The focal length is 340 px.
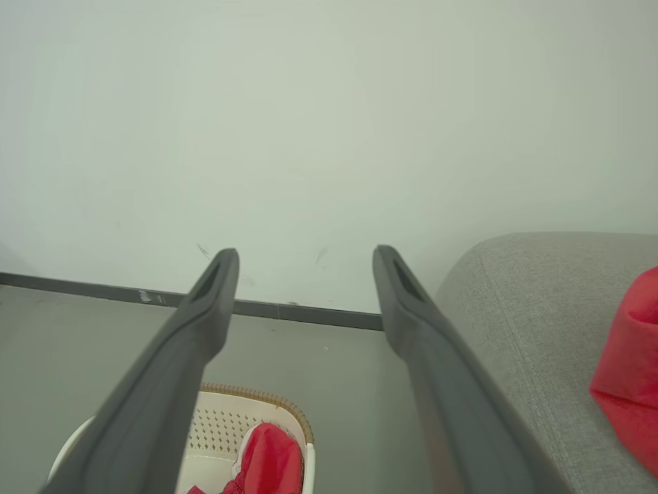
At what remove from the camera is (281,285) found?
2.366ft

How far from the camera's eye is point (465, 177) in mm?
544

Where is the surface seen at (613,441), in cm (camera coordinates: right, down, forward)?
(17.5, 12.0, 22.2)

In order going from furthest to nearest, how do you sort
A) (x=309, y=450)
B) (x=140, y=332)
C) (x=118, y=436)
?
(x=140, y=332), (x=309, y=450), (x=118, y=436)

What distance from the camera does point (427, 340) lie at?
0.077 m

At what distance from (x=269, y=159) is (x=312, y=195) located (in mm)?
97

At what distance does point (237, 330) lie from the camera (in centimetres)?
74.9

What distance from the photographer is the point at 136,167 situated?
2.015 feet

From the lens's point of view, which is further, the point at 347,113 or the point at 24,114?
the point at 24,114

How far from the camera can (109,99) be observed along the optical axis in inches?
21.65

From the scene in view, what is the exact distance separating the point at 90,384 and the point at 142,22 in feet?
2.190

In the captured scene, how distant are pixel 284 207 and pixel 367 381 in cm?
35.9

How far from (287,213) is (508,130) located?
1.186ft

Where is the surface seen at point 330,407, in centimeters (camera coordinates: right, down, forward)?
(0.3, 28.3, 60.1)

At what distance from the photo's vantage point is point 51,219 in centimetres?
71.7

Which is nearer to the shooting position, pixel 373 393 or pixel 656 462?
pixel 656 462

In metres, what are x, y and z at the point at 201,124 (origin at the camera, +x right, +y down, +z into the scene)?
(-0.215, -0.208, 0.553)

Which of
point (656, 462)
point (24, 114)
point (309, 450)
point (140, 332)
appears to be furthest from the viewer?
point (140, 332)

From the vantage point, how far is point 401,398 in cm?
61.8

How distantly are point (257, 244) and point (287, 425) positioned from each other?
13.49 inches

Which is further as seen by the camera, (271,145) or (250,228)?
(250,228)

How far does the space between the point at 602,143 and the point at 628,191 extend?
0.294ft

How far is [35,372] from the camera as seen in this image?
0.635 m
